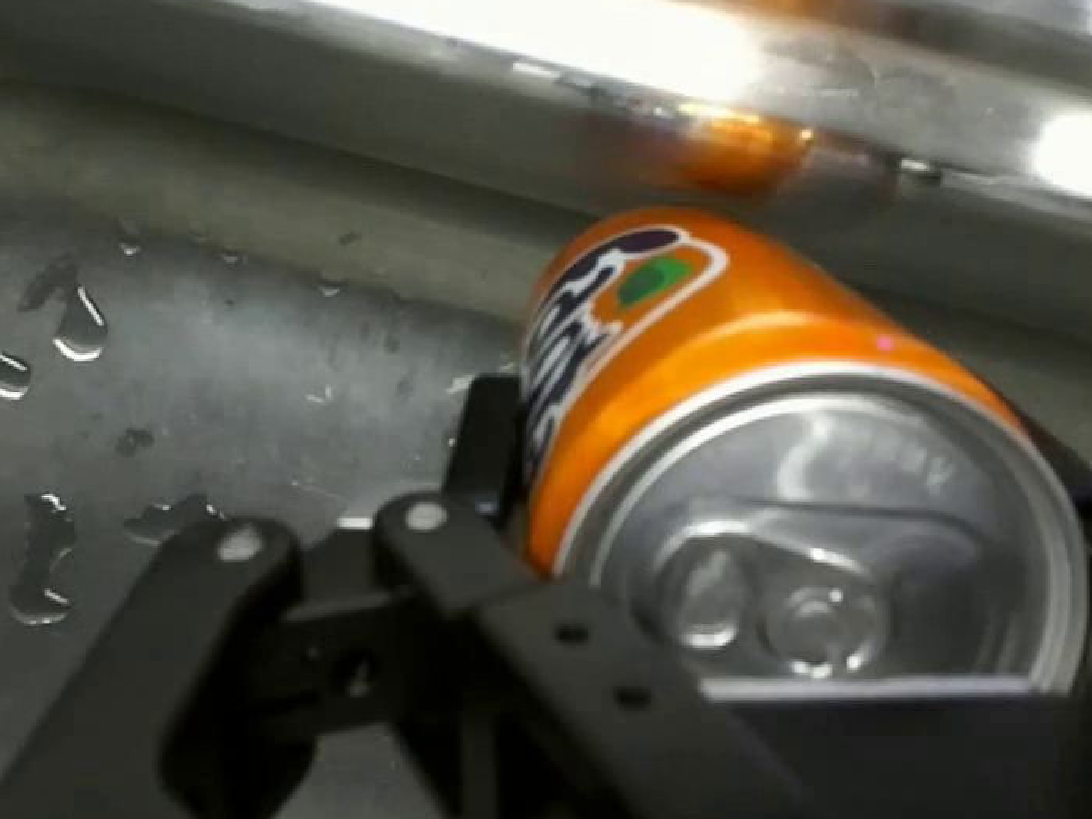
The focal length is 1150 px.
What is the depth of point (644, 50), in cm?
16.5
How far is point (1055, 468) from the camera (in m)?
0.131
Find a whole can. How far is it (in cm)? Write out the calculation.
Position in the image: (796, 488)
Edges: (525, 438), (1039, 455)
Size in the image = √((1039 − 525)² + (455 − 438)²) = 514 px
Physical size ≈ 6.0 cm
Depth = focal length × physical size ÷ size in the image = 1150 × 6.0 ÷ 514 = 13.4 cm
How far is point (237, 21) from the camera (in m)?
0.174
